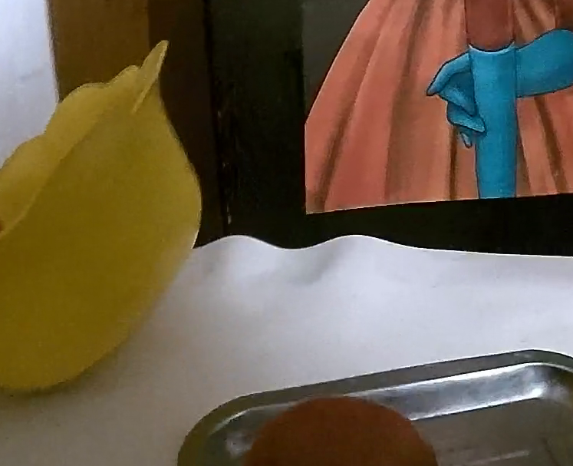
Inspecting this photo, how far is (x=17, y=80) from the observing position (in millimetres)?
421

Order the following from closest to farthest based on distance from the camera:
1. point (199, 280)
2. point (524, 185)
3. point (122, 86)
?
point (122, 86) < point (199, 280) < point (524, 185)

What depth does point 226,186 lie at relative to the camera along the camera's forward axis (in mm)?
701

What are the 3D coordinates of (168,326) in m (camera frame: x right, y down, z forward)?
(-0.074, 0.057, 0.347)

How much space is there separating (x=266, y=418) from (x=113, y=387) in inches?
3.78

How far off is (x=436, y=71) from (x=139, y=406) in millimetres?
573

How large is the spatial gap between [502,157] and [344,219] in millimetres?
243

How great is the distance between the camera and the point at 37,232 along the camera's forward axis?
0.694 ft

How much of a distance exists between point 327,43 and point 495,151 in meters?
0.281

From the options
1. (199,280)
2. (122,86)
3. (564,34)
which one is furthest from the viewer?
(564,34)

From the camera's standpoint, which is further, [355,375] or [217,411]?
[355,375]

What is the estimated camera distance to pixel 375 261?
0.402m

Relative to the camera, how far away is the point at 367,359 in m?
0.304

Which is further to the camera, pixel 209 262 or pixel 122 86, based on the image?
pixel 209 262

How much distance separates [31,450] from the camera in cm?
25.0

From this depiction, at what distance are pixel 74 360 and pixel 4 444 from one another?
0.202 ft

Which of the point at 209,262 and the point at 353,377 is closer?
the point at 353,377

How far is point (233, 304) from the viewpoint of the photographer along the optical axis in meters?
0.365

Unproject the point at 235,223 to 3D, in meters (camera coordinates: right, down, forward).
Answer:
(-0.065, -0.012, 0.723)

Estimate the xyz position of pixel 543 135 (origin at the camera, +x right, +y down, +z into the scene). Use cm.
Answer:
(36.4, -15.4, 75.9)

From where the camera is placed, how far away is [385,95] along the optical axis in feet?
2.267

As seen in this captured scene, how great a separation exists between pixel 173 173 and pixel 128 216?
0.140 feet

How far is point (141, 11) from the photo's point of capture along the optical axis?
1.326ft
